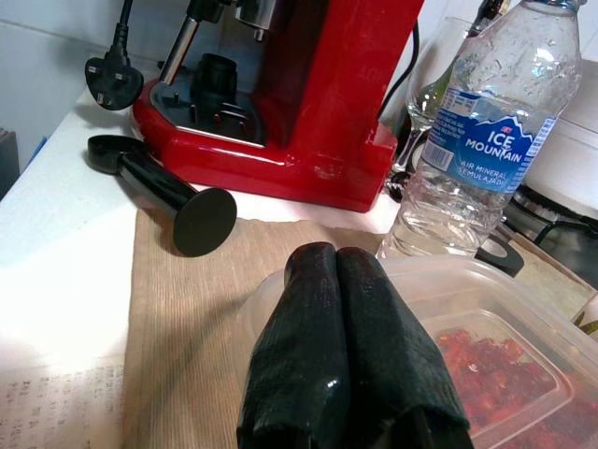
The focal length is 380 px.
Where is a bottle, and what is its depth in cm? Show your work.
Location: (516, 75)
Endpoints: (438, 110), (537, 151)
Apparent size = √((537 − 438)² + (151 − 110)²) = 107 px
Actual size ≈ 5.9 cm
Depth = focal length × actual size / apparent size = 380 × 5.9 / 107 = 21.0 cm
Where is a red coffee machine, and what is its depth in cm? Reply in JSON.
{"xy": [302, 137], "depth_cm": 33.4}
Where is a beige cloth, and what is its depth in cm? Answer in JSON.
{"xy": [181, 388], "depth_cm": 16.5}
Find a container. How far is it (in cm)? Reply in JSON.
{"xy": [521, 365], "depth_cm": 18.8}
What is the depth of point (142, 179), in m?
0.266
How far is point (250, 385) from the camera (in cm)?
6.0
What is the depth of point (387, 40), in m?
0.304
